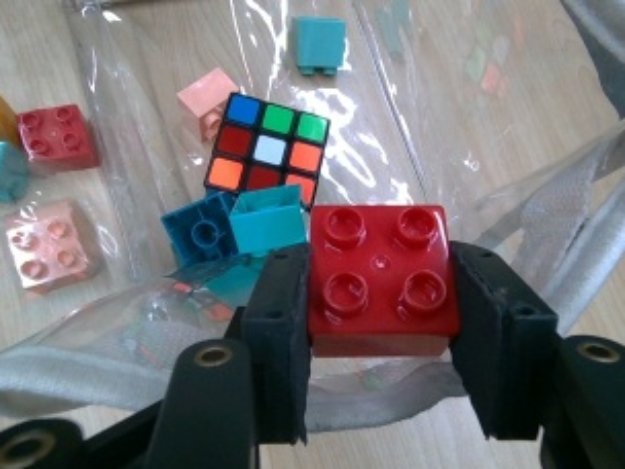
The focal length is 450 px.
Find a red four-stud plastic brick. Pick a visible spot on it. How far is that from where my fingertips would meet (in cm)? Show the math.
Where the fingertips would meet: at (378, 273), depth ≈ 11.2 cm
Red four-stud plastic brick: at (383, 307), depth ≈ 9.1 cm
Forward = object depth - fingertip depth = 9.1 - 11.2 = -2.1 cm
Right of the fingertips ≈ -0.1 cm
Down from the fingertips ≈ 0.6 cm
Distance = √(forward² + right² + down²) = √((-2.1)² + (-0.1)² + 0.6²) = 2.2 cm
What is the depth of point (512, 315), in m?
0.069
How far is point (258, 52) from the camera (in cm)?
30.7
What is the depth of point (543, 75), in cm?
36.6
